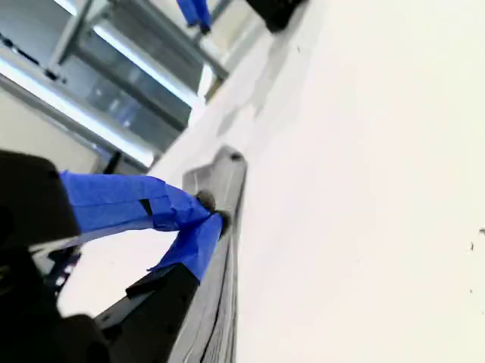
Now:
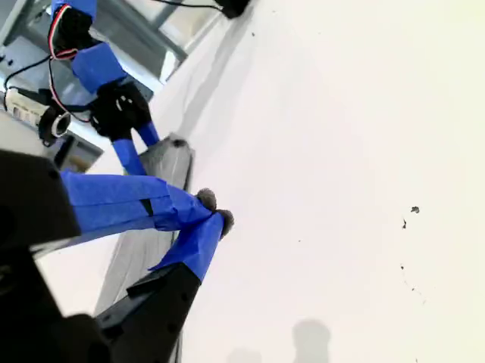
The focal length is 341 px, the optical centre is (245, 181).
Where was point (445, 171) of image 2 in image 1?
out of view
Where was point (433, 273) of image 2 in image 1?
out of view
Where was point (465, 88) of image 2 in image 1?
out of view
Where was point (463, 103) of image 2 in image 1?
out of view
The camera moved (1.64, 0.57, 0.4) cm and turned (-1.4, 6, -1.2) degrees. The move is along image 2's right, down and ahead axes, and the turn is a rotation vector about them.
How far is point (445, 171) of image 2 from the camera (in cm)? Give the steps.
In image 1: out of view, so can't triangulate
Depth: about 17.8 cm
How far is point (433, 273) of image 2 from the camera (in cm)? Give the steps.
In image 1: out of view, so can't triangulate
Depth: about 15.4 cm
